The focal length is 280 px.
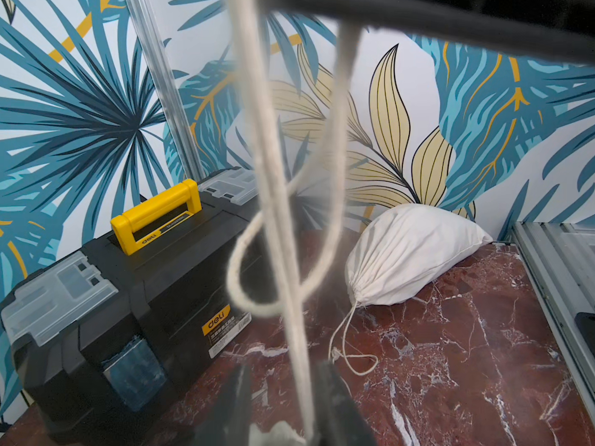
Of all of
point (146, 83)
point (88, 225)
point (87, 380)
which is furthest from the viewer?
point (146, 83)

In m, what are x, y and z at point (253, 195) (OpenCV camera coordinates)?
(-0.073, -0.043, 0.462)

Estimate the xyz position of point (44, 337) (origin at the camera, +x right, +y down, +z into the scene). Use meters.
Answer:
(-0.257, 0.108, 0.278)

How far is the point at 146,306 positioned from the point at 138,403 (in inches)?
4.23

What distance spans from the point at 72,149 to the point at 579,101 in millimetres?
851

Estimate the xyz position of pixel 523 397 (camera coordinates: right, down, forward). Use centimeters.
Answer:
(27.1, 19.6, 36.7)

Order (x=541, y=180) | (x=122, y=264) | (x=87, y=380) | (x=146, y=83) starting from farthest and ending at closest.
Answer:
(x=146, y=83), (x=541, y=180), (x=122, y=264), (x=87, y=380)

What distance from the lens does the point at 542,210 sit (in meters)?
0.59

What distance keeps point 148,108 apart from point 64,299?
458 millimetres

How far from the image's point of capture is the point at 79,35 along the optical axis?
469 millimetres

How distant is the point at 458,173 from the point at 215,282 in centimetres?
50.8

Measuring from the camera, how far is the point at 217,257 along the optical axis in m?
0.39

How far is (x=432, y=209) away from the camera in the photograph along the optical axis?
543 mm

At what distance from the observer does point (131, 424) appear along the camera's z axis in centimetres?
33.6

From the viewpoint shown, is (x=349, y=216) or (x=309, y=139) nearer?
(x=309, y=139)

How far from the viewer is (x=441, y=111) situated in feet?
1.75

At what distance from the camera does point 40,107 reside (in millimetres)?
422

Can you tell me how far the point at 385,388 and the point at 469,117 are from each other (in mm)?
452

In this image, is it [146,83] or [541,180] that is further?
[146,83]

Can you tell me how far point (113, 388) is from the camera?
0.983 ft

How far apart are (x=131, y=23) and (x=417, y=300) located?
75.6 cm

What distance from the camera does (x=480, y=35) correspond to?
2.01 inches

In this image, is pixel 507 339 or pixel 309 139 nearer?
pixel 507 339
